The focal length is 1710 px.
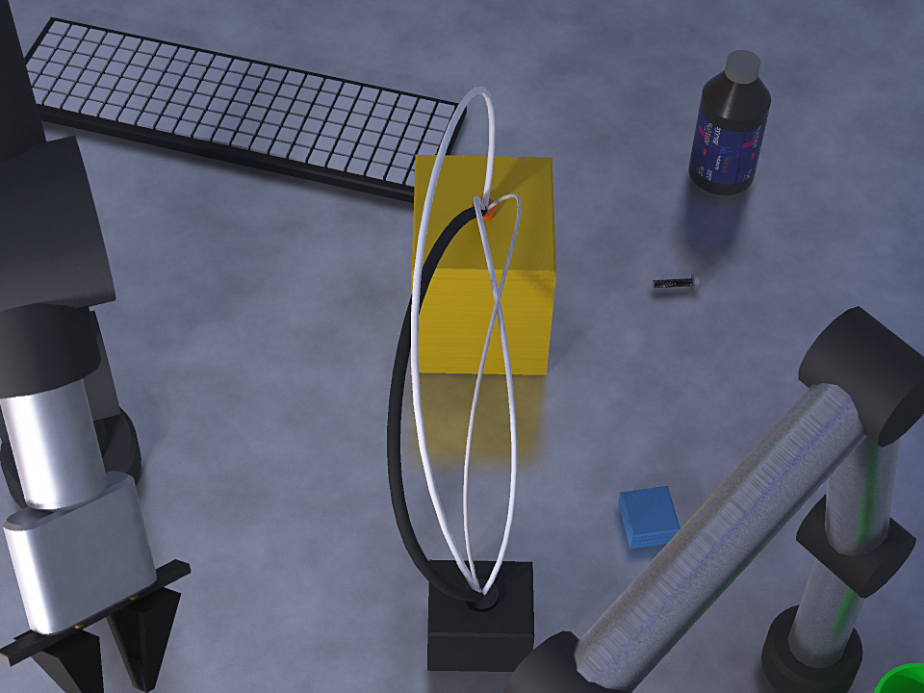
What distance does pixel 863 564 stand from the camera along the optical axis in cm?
112.7

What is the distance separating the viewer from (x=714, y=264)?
154.9 centimetres

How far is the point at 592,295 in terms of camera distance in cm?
152.3

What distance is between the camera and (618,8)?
1.76 meters

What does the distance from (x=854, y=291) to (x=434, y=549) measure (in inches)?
18.25

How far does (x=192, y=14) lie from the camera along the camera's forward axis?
5.717 ft

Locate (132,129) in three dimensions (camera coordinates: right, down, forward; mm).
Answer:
(-312, -206, 1619)

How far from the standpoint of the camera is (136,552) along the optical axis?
2.906ft

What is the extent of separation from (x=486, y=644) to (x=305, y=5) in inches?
30.65

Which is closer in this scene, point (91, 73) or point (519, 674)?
point (519, 674)

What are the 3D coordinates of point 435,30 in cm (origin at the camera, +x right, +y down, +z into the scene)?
(-2.7, -32.1, 173.6)

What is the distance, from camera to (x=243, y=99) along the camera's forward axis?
5.391ft

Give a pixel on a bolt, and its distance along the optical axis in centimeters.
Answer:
[679,282], 152.1 centimeters

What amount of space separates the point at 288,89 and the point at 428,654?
2.068ft

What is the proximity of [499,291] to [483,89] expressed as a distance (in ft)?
0.60

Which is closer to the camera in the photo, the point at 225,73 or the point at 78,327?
the point at 78,327

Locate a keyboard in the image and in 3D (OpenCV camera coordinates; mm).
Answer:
(236, 108), at (-216, -228, 1636)

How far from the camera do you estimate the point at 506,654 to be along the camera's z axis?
1.27 m

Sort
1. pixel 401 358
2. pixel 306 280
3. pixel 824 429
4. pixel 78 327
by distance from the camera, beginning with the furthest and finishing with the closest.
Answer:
1. pixel 306 280
2. pixel 401 358
3. pixel 824 429
4. pixel 78 327
